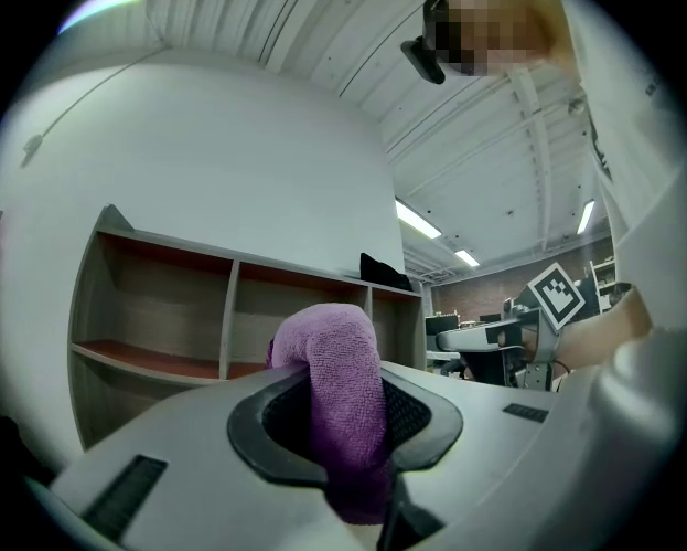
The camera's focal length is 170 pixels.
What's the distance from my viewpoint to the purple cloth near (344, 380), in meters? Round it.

0.08

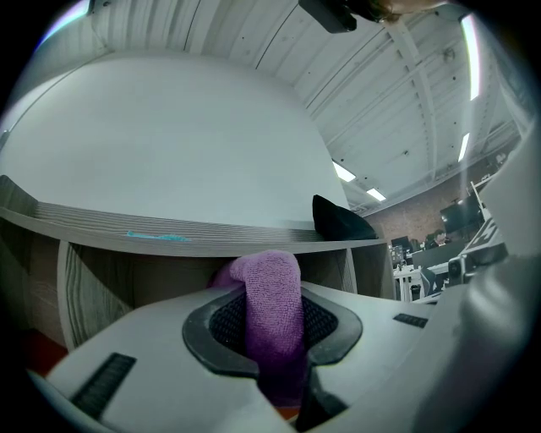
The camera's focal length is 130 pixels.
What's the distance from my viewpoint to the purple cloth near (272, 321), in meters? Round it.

0.08

